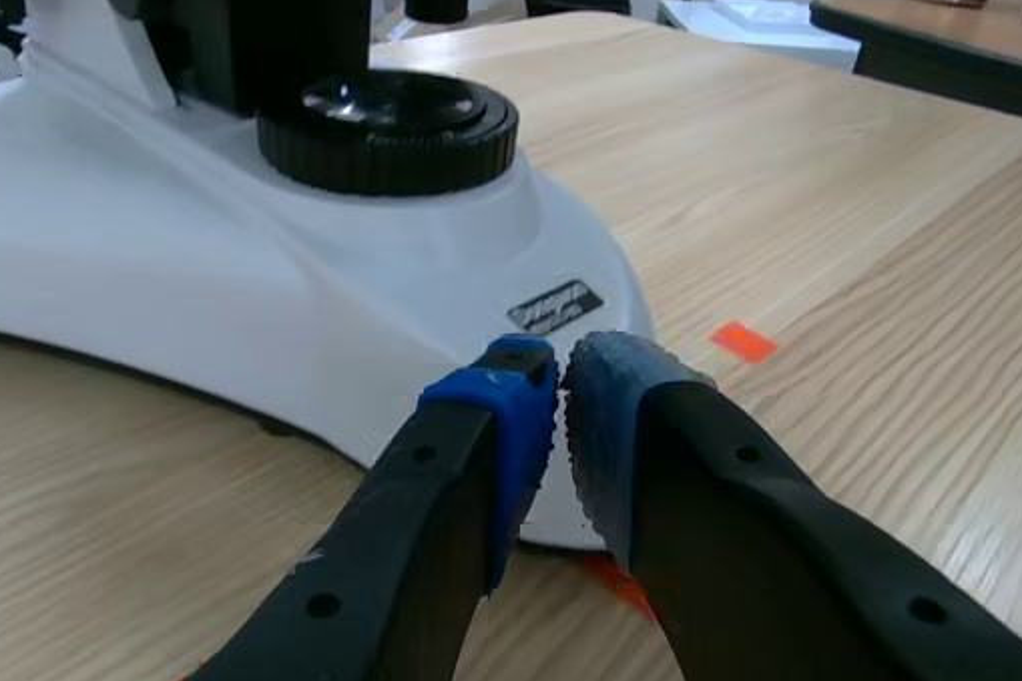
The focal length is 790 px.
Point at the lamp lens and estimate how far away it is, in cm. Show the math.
Location: (384, 119)
Edges: (258, 132), (517, 132)
Apparent span = 517 - 258 = 259 px
Actual span ≈ 6.1 cm
Depth = focal length × actual span / apparent span = 790 × 6.1 / 259 = 18.6 cm
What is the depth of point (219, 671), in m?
0.08
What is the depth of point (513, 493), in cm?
14.0
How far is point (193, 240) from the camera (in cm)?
18.8
